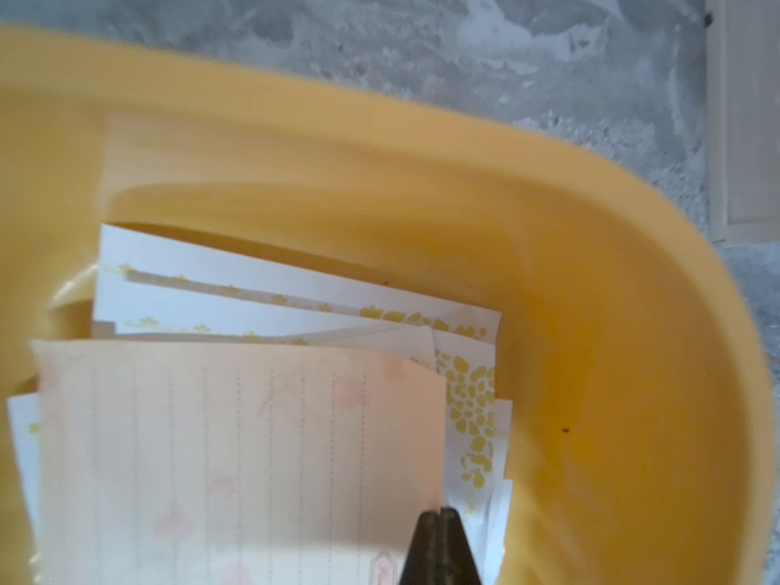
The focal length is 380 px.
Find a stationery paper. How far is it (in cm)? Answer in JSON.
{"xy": [243, 483], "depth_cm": 9.5}
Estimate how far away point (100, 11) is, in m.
0.093
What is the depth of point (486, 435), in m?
0.106
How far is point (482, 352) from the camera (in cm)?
10.3
